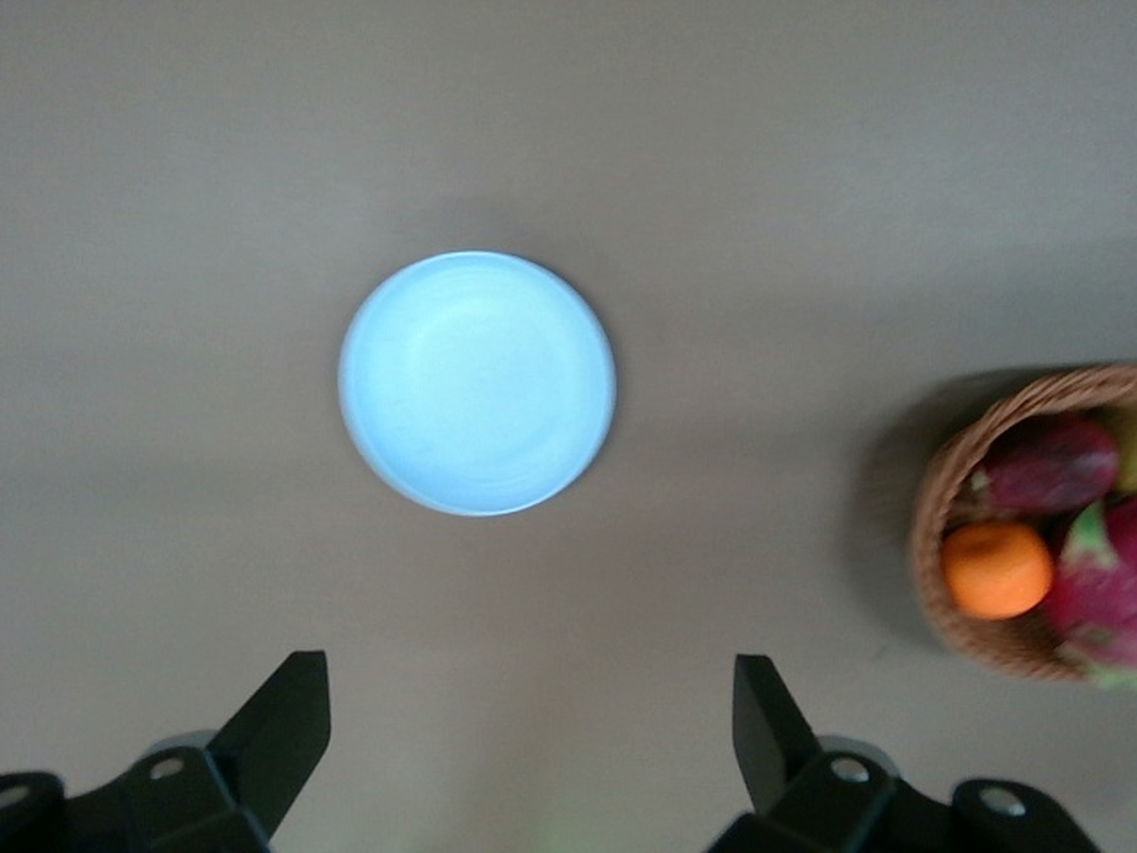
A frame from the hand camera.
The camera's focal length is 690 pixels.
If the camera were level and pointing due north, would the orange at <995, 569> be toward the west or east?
east
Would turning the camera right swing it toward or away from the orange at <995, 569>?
toward
